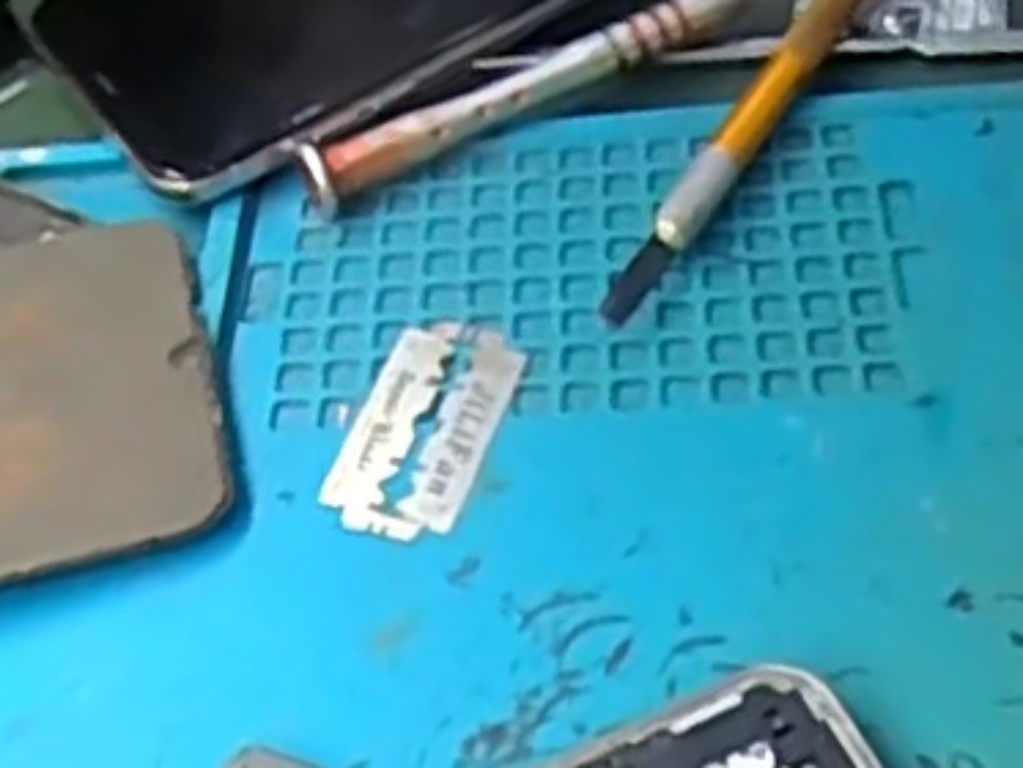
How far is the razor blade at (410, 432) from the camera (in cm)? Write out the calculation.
Edges: (478, 326), (372, 535)
Actual span ~ 3.7 cm
Span in pixels = sqrt((478 - 372)**2 + (535 - 326)**2) = 234 px
Focal length ~ 1680 px
Depth = focal length * actual span / span in pixels = 1680 * 3.7 / 234 = 26.6 cm
